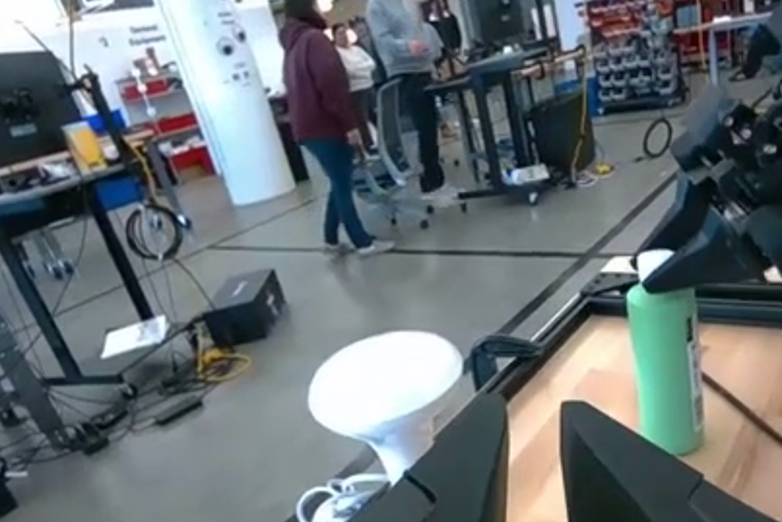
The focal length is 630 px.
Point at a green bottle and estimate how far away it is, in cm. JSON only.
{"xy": [666, 367], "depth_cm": 46.3}
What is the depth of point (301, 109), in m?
3.456
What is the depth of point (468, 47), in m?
4.763
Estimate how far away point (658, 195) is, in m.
3.843
